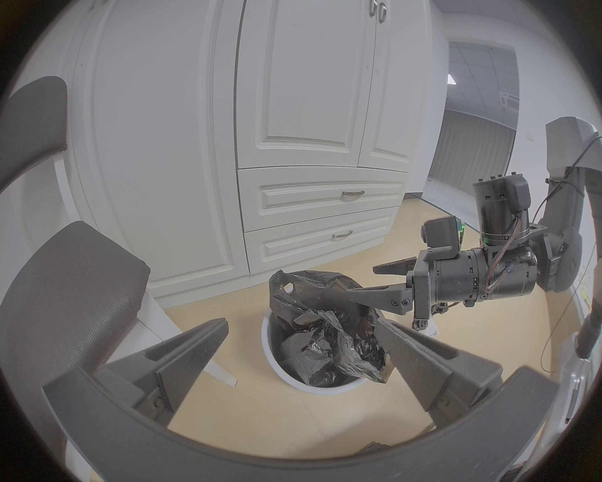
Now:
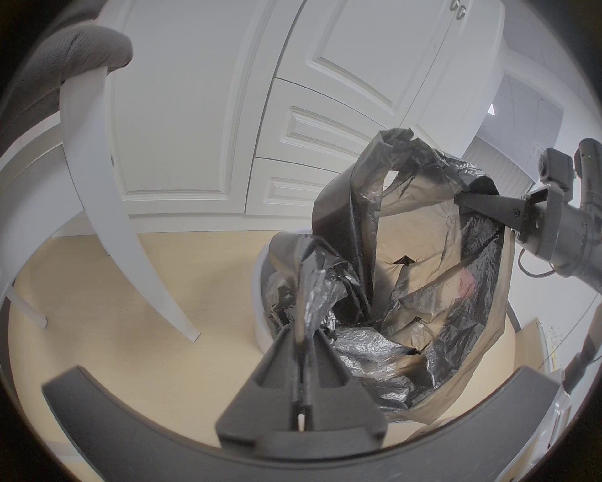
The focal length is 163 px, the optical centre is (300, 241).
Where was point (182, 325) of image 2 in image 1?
[223, 376]
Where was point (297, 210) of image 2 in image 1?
[292, 258]
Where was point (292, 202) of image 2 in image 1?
[286, 253]
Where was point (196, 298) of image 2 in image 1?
[228, 352]
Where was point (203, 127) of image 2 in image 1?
[197, 223]
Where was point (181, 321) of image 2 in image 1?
[222, 374]
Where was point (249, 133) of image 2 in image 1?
[234, 217]
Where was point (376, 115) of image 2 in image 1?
[333, 161]
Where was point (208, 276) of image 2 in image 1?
[233, 332]
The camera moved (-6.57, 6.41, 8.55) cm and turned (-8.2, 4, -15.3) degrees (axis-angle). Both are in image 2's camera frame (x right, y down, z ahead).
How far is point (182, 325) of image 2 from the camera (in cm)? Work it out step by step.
Same point in image 1: (223, 376)
Lens distortion: too large to triangulate
Estimated depth ≈ 21.0 cm
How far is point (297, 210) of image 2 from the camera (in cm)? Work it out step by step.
Same point in image 1: (292, 258)
Lens distortion: small
Corrected for the turn = (292, 258) rotated by (8.2, -4, 15.3) degrees = (280, 231)
Shift in y = 231 − 210 = 21 px
Pixels from centre = 231 − 241 = -10 px
Depth = (focal length × move down − pixels from centre × move ahead) / shift = (163 × 6.41 − (-10) × 8.55) / 21 = (1044.83 − (-85.5)) / 21 = 1130.33 / 21 = 53.8 cm
